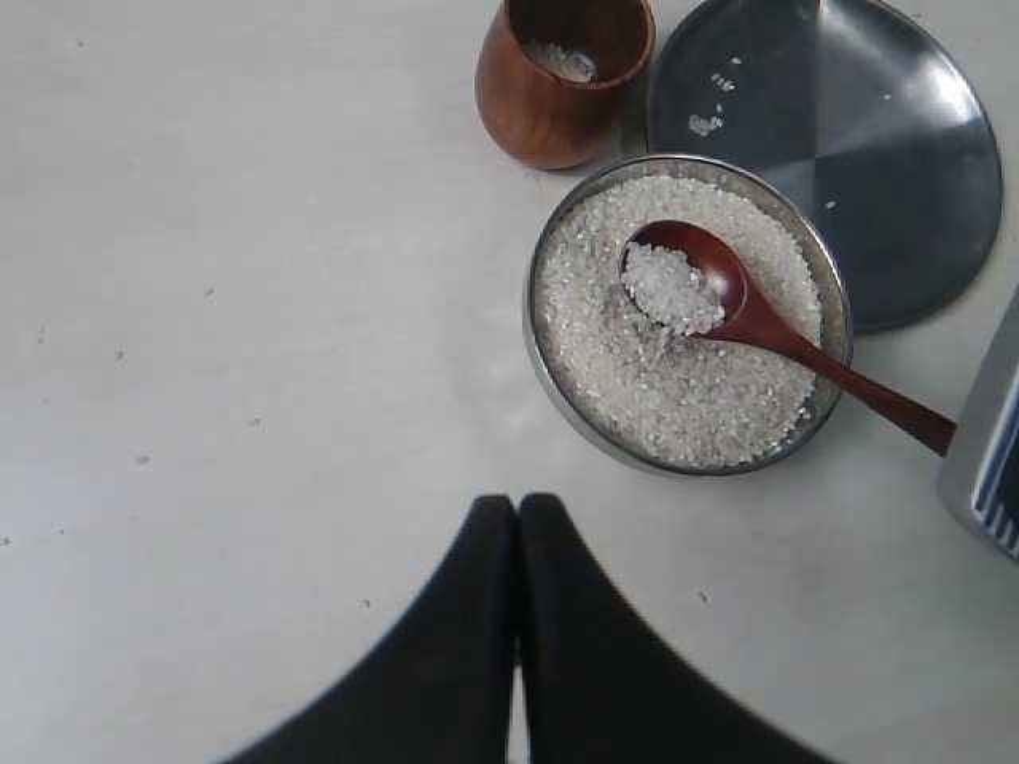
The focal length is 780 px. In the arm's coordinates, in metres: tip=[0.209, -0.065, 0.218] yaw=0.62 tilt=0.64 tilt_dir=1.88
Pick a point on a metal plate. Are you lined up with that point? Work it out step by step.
Metal plate: at (836, 99)
Going straight down, the gripper lands at: (393, 550)
Offset right in the image ≈ 0.235 m
Offset up in the image ≈ 0.243 m
Image right, in the arm's axes = (cos(yaw), sin(yaw)) = (cos(0.62), sin(0.62)) = (0.814, 0.581)
Image up, in the arm's axes = (-sin(yaw), cos(yaw)) = (-0.581, 0.814)
Move = offset right × image right + offset up × image up = 0.235 × (0.814, 0.581) + 0.243 × (-0.581, 0.814) = (0.050, 0.334) m
Target = tip + move = (0.209, -0.065) + (0.050, 0.334) = (0.259, 0.269) m
Distance to move = √(0.050² + 0.334²) = 0.338 m
Lined up (within 0.02 m)? 0.338 ≥ 0.02, so no
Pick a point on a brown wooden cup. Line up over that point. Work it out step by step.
Brown wooden cup: at (550, 120)
Going straight down, the gripper lands at: (393, 550)
Offset right in the image ≈ 0.057 m
Offset up in the image ≈ 0.181 m
Image right, in the arm's axes = (cos(yaw), sin(yaw)) = (cos(0.62), sin(0.62)) = (0.814, 0.581)
Image up, in the arm's axes = (-sin(yaw), cos(yaw)) = (-0.581, 0.814)
Move = offset right × image right + offset up × image up = 0.057 × (0.814, 0.581) + 0.181 × (-0.581, 0.814) = (-0.059, 0.180) m
Target = tip + move = (0.209, -0.065) + (-0.059, 0.180) = (0.150, 0.115) m
Distance to move = √((-0.059)² + 0.180²) = 0.189 m
Lined up before moving (within 0.02 m)? 0.189 ≥ 0.02, so no
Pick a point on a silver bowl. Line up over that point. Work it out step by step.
Silver bowl: at (723, 175)
Going straight down, the gripper lands at: (393, 550)
Offset right in the image ≈ 0.131 m
Offset up in the image ≈ 0.158 m
Image right, in the arm's axes = (cos(yaw), sin(yaw)) = (cos(0.62), sin(0.62)) = (0.814, 0.581)
Image up, in the arm's axes = (-sin(yaw), cos(yaw)) = (-0.581, 0.814)
Move = offset right × image right + offset up × image up = 0.131 × (0.814, 0.581) + 0.158 × (-0.581, 0.814) = (0.015, 0.205) m
Target = tip + move = (0.209, -0.065) + (0.015, 0.205) = (0.224, 0.140) m
Distance to move = √(0.015² + 0.205²) = 0.206 m
Lined up before moving (within 0.02 m)? 0.206 ≥ 0.02, so no
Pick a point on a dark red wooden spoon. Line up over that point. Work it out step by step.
Dark red wooden spoon: at (755, 325)
Going straight down, the gripper lands at: (393, 550)
Offset right in the image ≈ 0.138 m
Offset up in the image ≈ 0.090 m
Image right, in the arm's axes = (cos(yaw), sin(yaw)) = (cos(0.62), sin(0.62)) = (0.814, 0.581)
Image up, in the arm's axes = (-sin(yaw), cos(yaw)) = (-0.581, 0.814)
Move = offset right × image right + offset up × image up = 0.138 × (0.814, 0.581) + 0.090 × (-0.581, 0.814) = (0.060, 0.153) m
Target = tip + move = (0.209, -0.065) + (0.060, 0.153) = (0.269, 0.088) m
Distance to move = √(0.060² + 0.153²) = 0.164 m
Lined up before moving (within 0.02 m)? 0.164 ≥ 0.02, so no
